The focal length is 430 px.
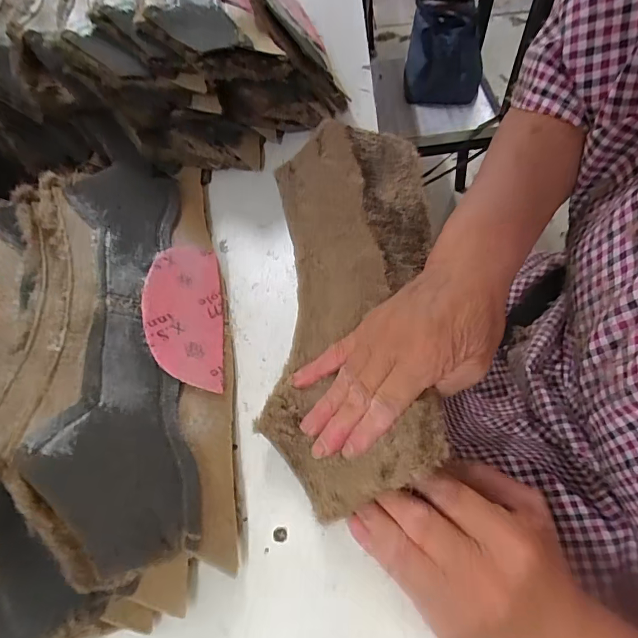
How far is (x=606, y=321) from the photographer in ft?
0.828

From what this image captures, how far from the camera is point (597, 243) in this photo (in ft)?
0.915

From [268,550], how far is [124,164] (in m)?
0.368

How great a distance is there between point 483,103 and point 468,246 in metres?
0.887

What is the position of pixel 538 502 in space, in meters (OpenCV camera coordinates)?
(0.126, 0.105, 0.227)

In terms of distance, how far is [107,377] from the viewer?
0.270 metres

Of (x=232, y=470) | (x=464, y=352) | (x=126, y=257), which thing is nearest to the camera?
(x=464, y=352)

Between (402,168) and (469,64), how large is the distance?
31.53 inches

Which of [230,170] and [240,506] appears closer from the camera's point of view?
[240,506]

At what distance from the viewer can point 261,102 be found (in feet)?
1.463

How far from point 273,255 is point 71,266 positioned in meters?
0.156

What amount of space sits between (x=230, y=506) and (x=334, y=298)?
162 millimetres

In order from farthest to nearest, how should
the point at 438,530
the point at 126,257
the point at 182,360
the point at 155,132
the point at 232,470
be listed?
the point at 155,132 > the point at 126,257 > the point at 182,360 > the point at 232,470 > the point at 438,530

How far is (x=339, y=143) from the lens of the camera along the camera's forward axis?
40.0 cm

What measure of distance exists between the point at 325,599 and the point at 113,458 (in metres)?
0.142

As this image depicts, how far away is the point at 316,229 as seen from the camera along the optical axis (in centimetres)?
36.6

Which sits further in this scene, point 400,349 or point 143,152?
point 143,152

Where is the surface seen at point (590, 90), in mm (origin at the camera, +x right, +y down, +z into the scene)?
(184, -152, 287)

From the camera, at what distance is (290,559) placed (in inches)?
9.60

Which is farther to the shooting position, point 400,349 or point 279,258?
point 279,258

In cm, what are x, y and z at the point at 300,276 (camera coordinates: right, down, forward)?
(-1.3, -3.3, 35.2)

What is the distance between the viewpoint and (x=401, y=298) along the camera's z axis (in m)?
0.272

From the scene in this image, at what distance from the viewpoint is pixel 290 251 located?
38.6cm
